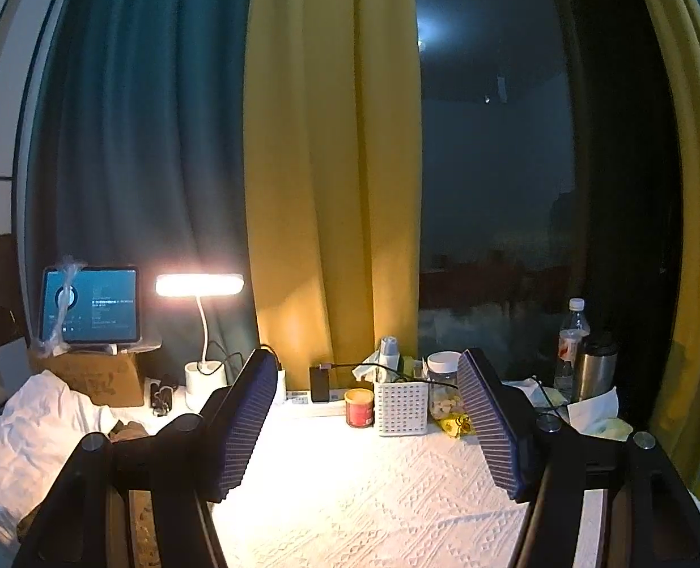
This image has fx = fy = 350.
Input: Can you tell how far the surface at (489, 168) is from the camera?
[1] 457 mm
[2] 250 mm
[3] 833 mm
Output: [3]
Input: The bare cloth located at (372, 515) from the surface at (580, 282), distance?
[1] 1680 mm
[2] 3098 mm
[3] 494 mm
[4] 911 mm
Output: [4]
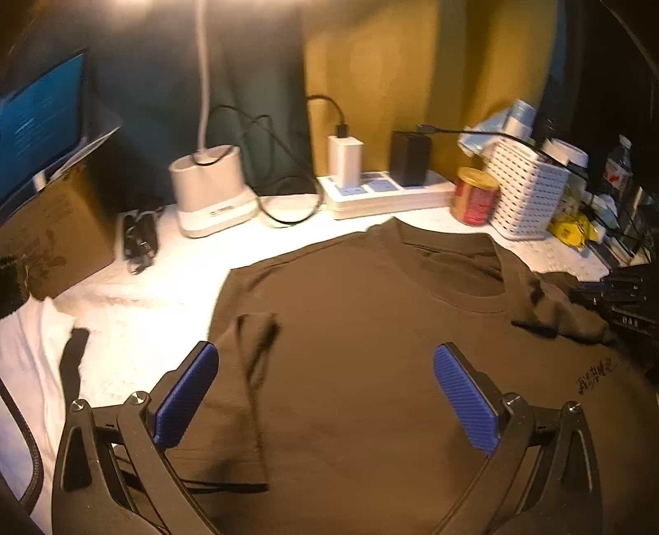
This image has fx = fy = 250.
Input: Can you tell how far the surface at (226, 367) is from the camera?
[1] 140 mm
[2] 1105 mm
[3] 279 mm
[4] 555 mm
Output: [1]
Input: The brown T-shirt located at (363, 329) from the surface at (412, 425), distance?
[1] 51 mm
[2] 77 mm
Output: [2]
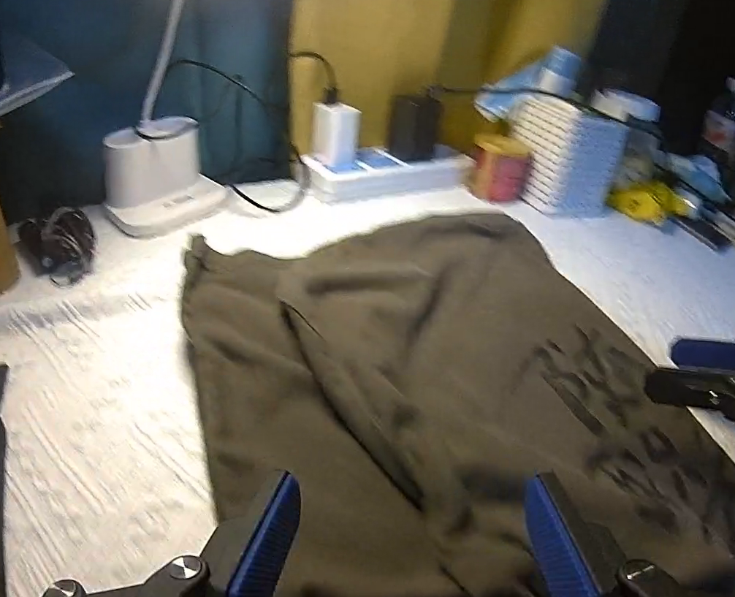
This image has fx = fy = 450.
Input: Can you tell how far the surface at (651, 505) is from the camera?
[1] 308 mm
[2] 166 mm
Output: [2]
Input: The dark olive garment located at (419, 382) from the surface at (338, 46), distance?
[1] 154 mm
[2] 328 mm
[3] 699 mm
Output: [2]
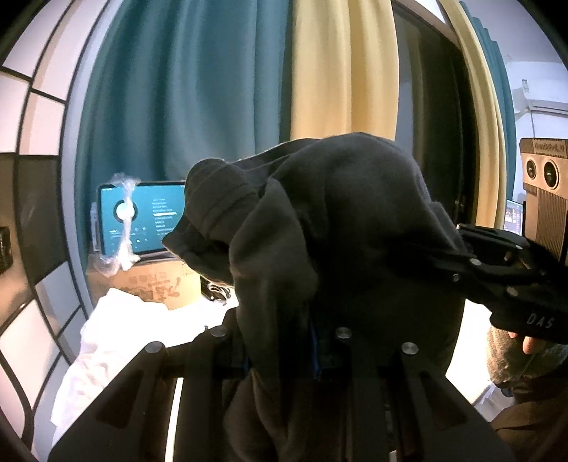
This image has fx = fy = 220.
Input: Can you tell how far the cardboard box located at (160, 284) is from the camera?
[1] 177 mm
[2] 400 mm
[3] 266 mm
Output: [2]
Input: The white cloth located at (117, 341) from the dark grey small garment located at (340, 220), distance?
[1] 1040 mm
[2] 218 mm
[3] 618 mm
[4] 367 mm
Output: [4]
